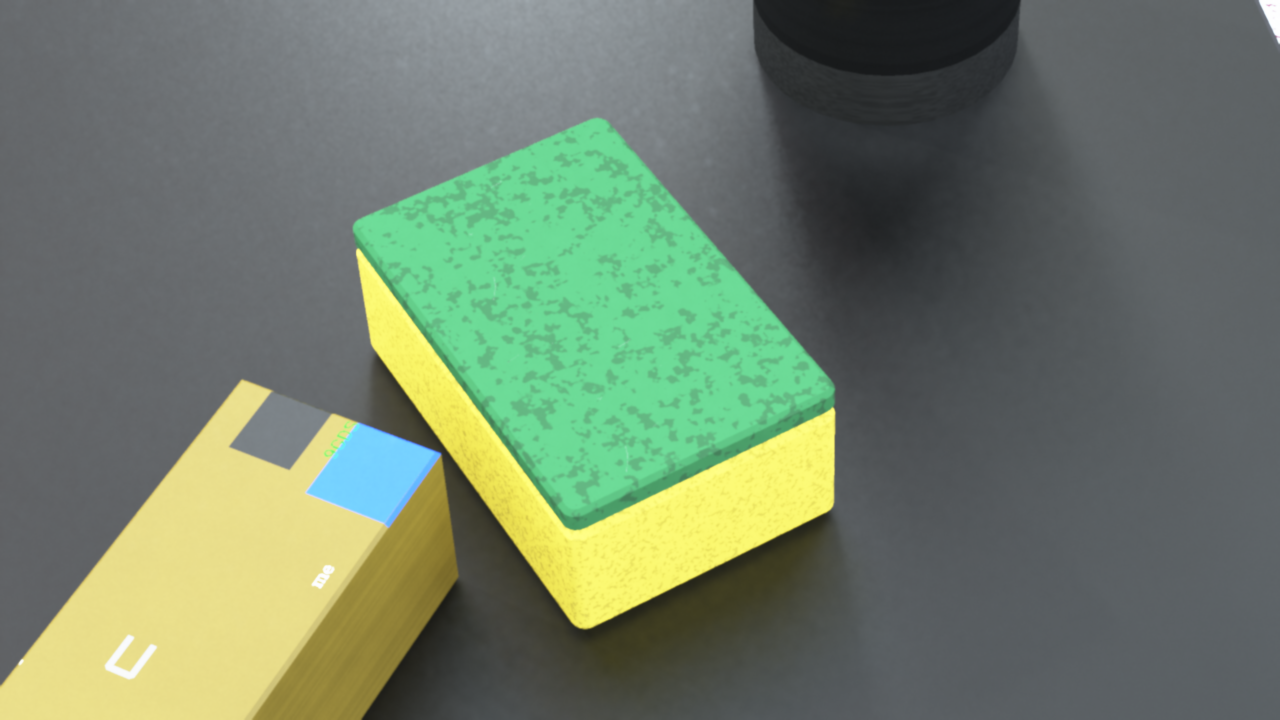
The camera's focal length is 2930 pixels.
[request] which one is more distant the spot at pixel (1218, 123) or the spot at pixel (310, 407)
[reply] The spot at pixel (1218, 123)
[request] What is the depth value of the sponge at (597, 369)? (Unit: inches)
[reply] 21.9 in
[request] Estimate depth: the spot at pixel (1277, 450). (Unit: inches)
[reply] 23.0 in
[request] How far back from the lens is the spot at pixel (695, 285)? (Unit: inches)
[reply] 22.4 in
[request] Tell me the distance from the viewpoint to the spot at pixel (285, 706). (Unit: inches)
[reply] 20.3 in
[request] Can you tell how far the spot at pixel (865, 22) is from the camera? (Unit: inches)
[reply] 24.7 in
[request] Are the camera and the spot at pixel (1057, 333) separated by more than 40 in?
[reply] No
